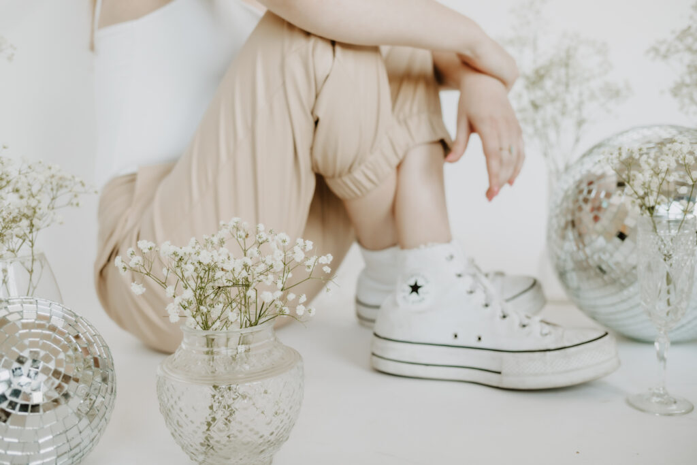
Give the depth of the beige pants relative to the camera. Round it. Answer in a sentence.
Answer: The beige pants have a depth from the camera of 111 cm.
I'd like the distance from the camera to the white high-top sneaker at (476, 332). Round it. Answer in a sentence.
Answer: Measured from the camera, the white high-top sneaker at (476, 332) is 114 cm away.
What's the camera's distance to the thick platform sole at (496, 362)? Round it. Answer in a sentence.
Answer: The camera sees the thick platform sole at (496, 362) at a depth of 112 cm.
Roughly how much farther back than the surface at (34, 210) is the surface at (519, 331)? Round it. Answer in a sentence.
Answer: The distance from the camera to the surface at (519, 331) minus the distance to the surface at (34, 210) comes out to 15 cm.
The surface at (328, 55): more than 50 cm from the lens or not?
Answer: Yes
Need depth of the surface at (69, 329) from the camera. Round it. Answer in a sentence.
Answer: From the viewpoint of this photo, the surface at (69, 329) is 93 cm away.
